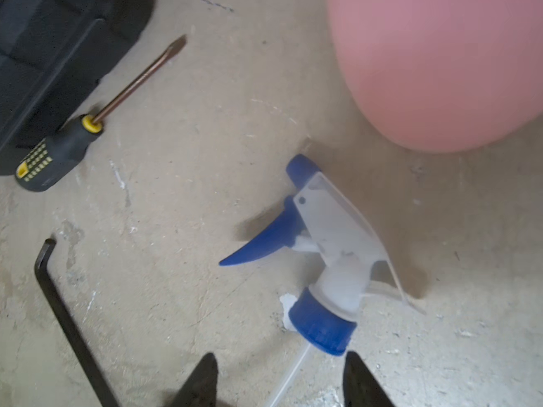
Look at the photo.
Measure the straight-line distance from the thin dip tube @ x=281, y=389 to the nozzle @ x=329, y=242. 9.2 centimetres.
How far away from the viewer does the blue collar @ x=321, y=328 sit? 12.3 centimetres.
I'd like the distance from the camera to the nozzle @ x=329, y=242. 13.3 centimetres.
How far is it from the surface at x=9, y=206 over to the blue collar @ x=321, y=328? 36.3 centimetres.
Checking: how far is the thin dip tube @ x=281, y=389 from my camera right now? 16.1 centimetres.
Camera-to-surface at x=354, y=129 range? 14.3 centimetres.
